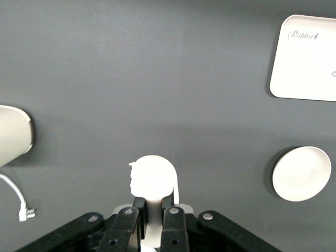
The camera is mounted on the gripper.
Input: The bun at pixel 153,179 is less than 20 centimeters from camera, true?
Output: Yes.
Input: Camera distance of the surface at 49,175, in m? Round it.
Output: That's 0.62 meters.
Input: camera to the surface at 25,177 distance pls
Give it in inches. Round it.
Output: Roughly 24 inches.
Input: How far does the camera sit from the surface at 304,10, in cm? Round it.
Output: Roughly 54 centimeters from the viewpoint.
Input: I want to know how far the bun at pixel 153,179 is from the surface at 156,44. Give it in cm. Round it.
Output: I'd say 48 centimeters.
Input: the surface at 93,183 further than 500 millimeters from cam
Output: Yes.
